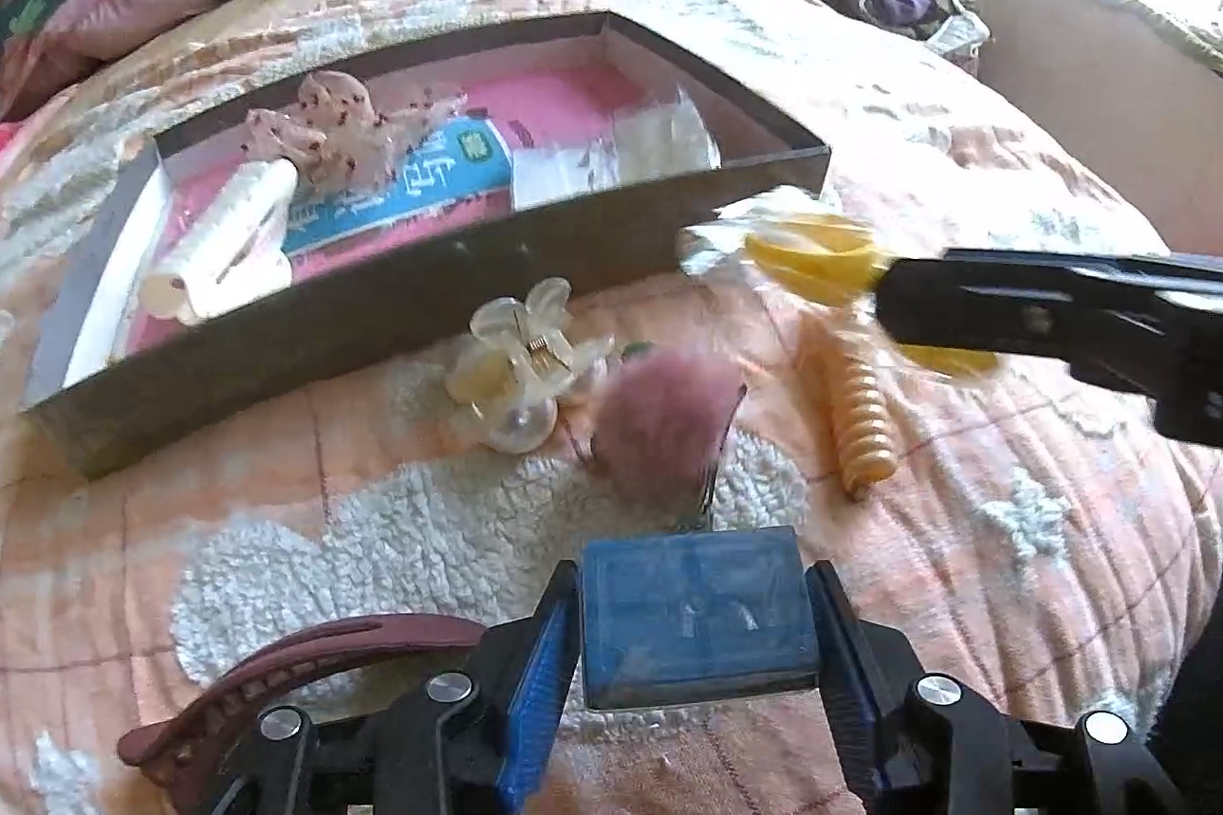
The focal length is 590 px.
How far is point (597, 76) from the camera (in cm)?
30.2
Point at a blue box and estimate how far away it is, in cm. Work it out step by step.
Pixel: (697, 626)
Edges: (580, 628), (813, 609)
Size in the image = sqrt((813 - 580)^2 + (628 - 609)^2) = 234 px
True size: about 4.1 cm
Depth = focal length * true size / size in the image = 590 * 4.1 / 234 = 10.3 cm
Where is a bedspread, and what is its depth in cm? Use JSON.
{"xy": [1025, 517], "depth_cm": 16.7}
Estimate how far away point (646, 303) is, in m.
0.195
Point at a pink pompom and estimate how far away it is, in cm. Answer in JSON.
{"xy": [669, 422], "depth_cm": 14.0}
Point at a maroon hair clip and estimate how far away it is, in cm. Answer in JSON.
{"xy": [304, 669], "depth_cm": 9.9}
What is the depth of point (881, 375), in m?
0.192
